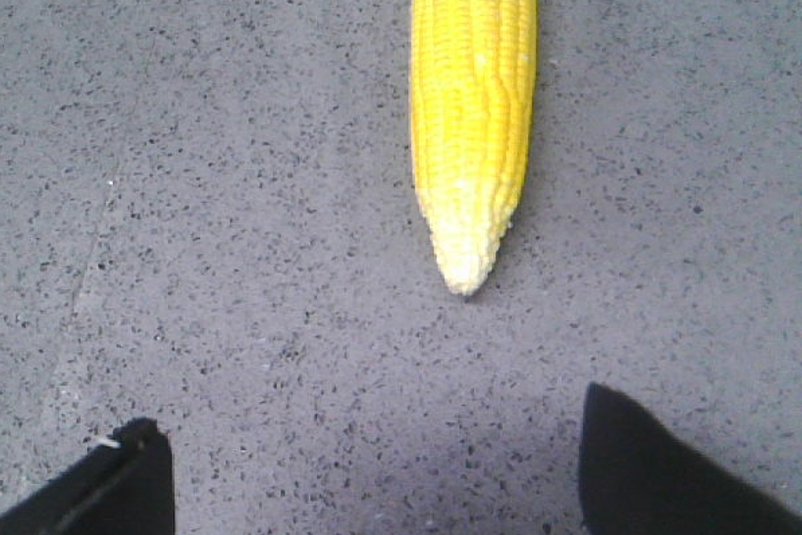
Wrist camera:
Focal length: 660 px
**Question:** Teleop check: in the wrist view, should I jog up or down to line up with the corn at 472,19, and how far?
**Answer:** 7.5cm up

